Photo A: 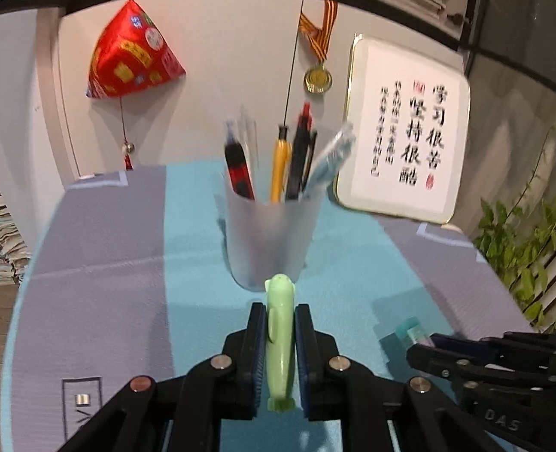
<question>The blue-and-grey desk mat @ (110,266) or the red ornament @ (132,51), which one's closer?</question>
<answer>blue-and-grey desk mat</answer>
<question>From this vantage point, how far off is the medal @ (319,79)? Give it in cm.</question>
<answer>52.1</answer>
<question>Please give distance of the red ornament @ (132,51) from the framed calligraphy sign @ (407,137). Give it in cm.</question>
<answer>42.5</answer>
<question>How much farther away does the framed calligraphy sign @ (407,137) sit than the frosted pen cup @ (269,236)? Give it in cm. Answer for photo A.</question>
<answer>12.3</answer>
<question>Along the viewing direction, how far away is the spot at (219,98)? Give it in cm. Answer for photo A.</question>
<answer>51.4</answer>
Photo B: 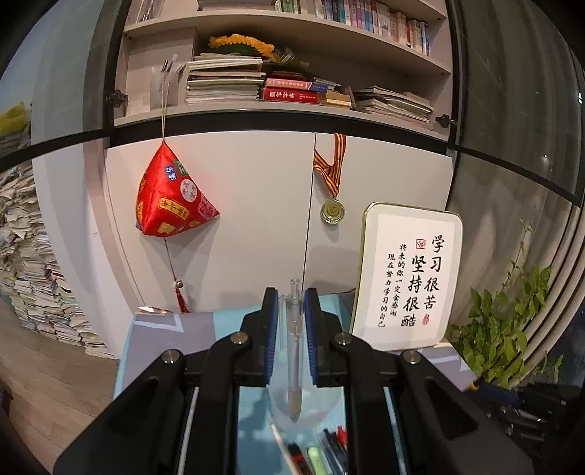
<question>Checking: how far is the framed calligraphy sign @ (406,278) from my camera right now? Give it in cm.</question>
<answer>31.6</answer>
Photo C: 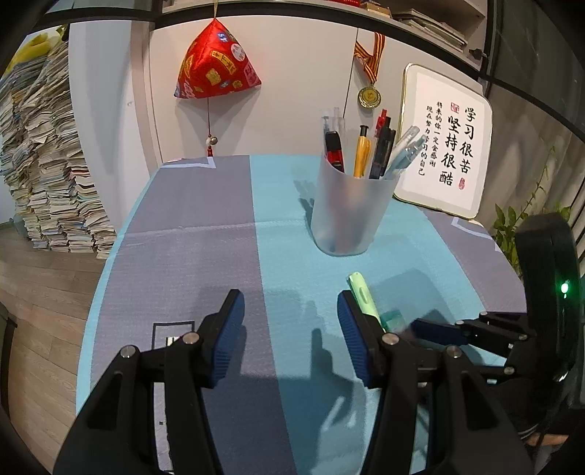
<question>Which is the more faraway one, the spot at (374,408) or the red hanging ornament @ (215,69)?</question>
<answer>red hanging ornament @ (215,69)</answer>
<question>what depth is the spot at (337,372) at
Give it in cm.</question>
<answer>14.8</answer>
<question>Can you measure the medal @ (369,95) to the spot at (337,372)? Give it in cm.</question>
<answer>61.6</answer>
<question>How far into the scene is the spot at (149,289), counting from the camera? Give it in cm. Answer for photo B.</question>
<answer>56.2</answer>
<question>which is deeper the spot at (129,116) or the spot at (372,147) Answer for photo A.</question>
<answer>spot at (129,116)</answer>
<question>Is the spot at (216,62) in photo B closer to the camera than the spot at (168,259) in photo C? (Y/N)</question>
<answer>N</answer>
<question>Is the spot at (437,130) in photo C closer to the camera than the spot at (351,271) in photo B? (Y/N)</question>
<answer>Y</answer>
